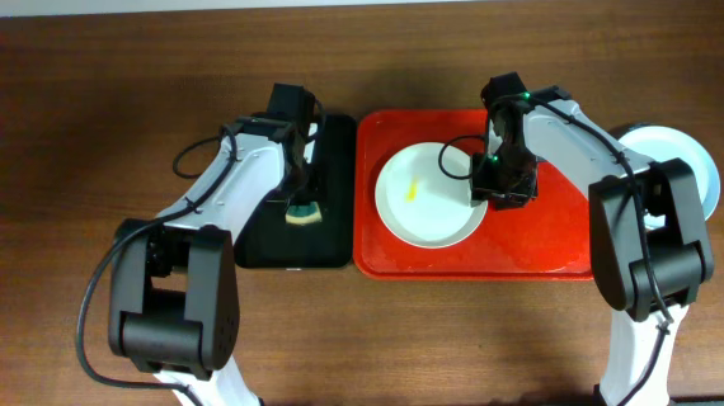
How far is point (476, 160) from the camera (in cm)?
86.8
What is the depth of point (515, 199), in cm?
85.7
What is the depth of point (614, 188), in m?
0.518
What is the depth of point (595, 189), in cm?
52.0
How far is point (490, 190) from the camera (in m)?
0.844
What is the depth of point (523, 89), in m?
0.788
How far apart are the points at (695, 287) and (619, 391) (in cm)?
18.2
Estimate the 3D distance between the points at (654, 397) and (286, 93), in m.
0.564
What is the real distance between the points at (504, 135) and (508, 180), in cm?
12.0
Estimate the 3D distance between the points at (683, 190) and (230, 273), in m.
0.406
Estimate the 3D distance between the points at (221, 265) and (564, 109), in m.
0.413
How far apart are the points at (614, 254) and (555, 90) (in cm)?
26.0
